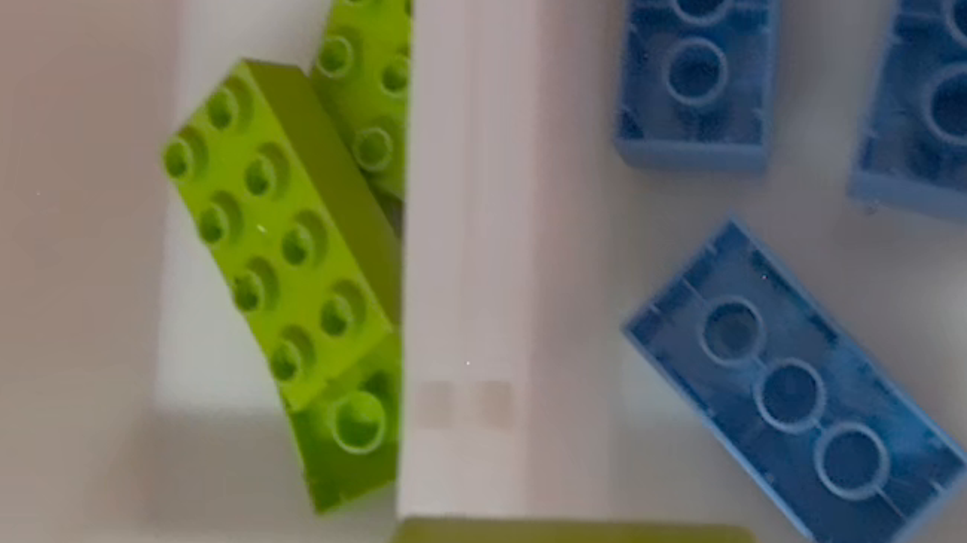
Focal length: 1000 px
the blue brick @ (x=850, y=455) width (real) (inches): 1.2
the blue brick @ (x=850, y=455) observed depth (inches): 7.6
